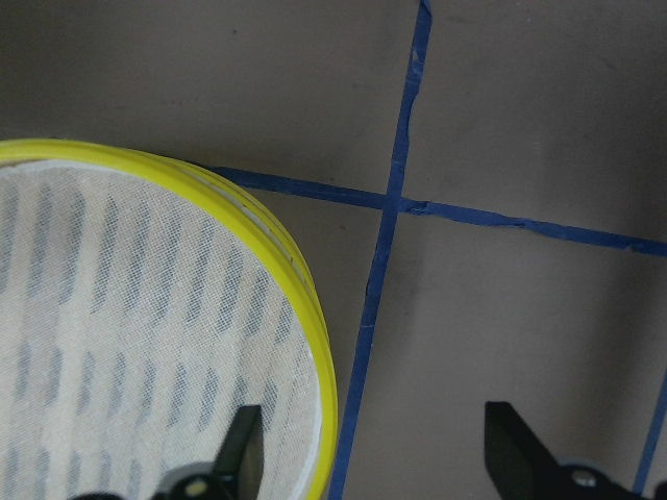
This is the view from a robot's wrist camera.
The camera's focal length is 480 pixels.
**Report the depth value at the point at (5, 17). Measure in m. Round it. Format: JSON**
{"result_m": 0.27}

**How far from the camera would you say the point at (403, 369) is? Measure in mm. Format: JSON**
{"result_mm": 334}

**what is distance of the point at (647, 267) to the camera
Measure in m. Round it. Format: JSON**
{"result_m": 0.34}

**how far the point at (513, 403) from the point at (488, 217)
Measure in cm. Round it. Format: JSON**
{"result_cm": 14}

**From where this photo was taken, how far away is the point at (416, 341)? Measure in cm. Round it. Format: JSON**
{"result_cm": 33}

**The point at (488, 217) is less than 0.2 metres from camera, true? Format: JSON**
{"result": false}

